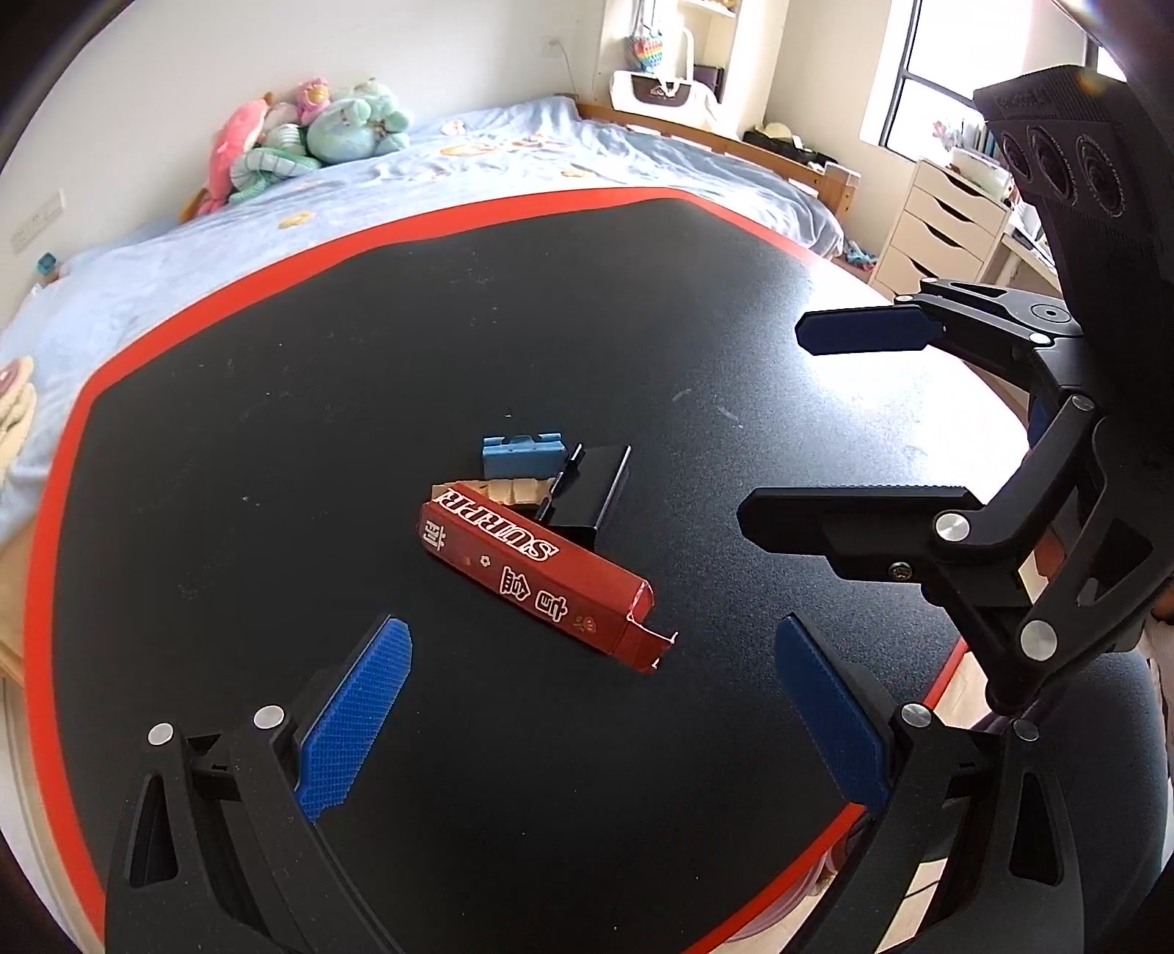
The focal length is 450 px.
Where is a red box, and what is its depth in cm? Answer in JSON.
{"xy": [511, 555], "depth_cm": 14.0}
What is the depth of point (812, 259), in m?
0.374
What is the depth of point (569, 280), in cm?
27.8
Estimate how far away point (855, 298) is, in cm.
33.3
